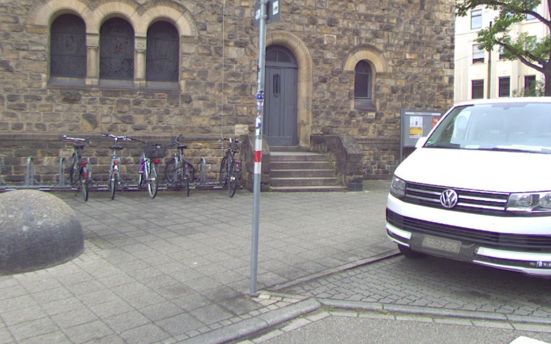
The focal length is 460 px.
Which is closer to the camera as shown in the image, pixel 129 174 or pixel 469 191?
pixel 469 191

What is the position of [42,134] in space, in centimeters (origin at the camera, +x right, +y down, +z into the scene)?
(-497, -76, 967)

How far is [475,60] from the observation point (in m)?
48.5

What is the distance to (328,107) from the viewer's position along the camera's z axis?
506 inches

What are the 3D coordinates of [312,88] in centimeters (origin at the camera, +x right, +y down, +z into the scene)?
(103, -223, 1267)

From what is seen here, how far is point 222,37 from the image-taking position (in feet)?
35.3

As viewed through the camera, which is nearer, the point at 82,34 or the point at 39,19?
the point at 39,19

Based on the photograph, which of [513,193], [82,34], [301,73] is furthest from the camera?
[301,73]

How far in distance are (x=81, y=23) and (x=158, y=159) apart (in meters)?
3.98

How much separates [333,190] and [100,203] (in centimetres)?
504

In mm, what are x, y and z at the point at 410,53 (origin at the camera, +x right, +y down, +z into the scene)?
(3977, -3389, 13500)

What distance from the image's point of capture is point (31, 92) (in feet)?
31.5

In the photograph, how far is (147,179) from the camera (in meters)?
8.99

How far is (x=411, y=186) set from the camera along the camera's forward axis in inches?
191

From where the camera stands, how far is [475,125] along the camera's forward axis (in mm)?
6358

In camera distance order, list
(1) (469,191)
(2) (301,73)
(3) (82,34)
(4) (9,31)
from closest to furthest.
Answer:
(1) (469,191)
(4) (9,31)
(3) (82,34)
(2) (301,73)

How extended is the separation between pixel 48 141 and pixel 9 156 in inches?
32.5

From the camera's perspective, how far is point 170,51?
10799 mm

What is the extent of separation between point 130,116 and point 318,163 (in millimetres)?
4562

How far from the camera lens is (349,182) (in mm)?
10706

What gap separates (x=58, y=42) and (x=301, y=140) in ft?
21.2

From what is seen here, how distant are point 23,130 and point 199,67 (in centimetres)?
401

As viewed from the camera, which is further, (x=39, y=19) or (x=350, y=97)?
(x=350, y=97)
